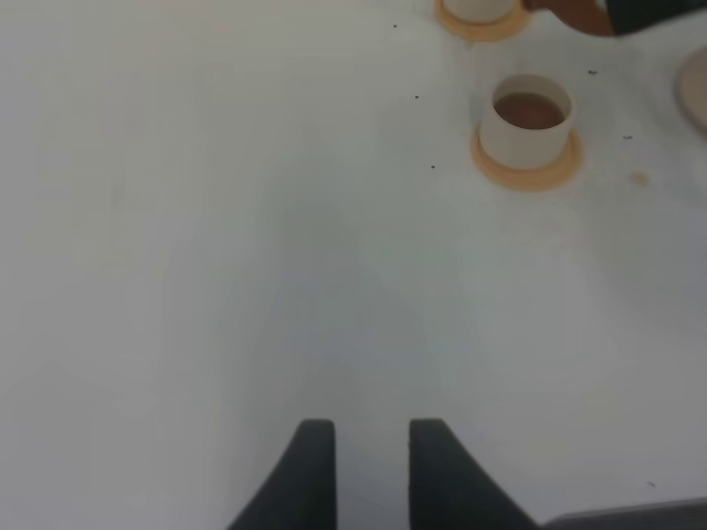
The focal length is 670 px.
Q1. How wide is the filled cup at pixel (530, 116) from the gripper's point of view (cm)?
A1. Around 5.5 centimeters.

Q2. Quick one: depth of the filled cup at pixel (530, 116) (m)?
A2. Around 0.451 meters.

